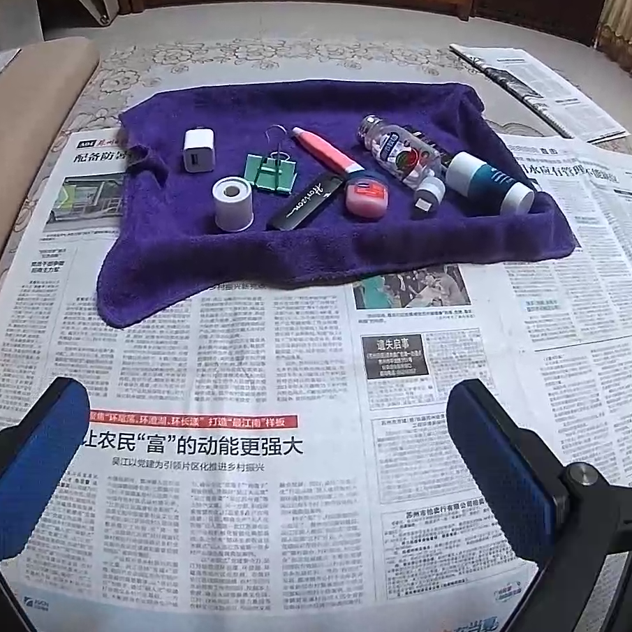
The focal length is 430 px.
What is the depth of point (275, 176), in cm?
34.9
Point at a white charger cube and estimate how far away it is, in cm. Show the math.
Position in the image: (199, 150)
Edge pixels: (197, 128), (199, 173)
Size in pixels = √((199 - 197)² + (173 - 128)²) = 45 px
Real size ≈ 4.0 cm
Distance from the camera = focal length · real size / size in pixels = 430 · 4.0 / 45 = 38.2 cm
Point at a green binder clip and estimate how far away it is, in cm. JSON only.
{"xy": [270, 174], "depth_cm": 35.0}
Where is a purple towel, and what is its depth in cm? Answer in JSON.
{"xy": [332, 249], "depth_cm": 28.5}
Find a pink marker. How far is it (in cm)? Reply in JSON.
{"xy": [326, 151], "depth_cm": 36.9}
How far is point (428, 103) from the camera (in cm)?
42.6
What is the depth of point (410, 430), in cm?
23.2
